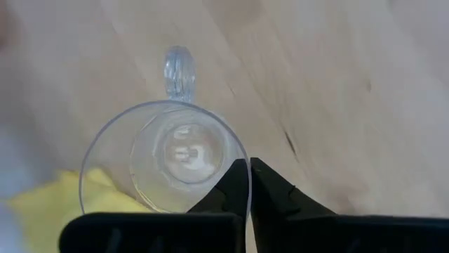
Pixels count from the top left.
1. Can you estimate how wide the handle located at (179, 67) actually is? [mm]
34 mm
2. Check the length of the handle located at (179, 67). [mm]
57 mm
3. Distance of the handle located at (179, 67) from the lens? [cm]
24 cm
